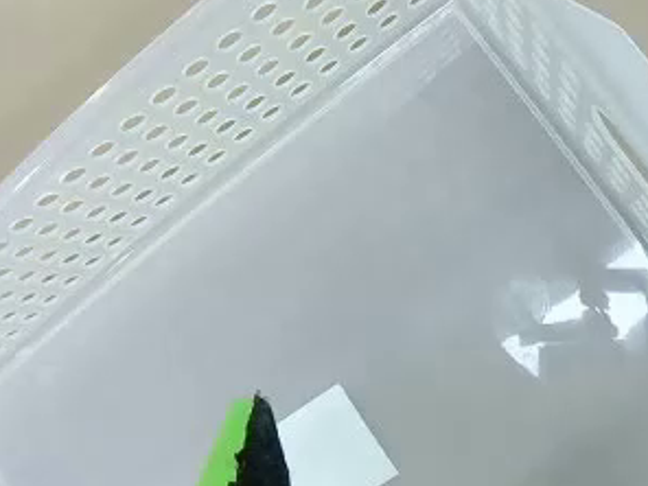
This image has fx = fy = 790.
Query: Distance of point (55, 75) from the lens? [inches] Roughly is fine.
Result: 12 inches
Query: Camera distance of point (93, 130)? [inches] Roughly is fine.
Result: 8 inches
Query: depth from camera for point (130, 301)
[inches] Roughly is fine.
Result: 11 inches
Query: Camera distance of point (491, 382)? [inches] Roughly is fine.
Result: 9 inches
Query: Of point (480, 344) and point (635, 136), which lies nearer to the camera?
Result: Point (635, 136)
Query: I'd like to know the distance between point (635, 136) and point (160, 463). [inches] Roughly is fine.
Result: 8 inches
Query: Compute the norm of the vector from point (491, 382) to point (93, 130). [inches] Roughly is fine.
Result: 5 inches
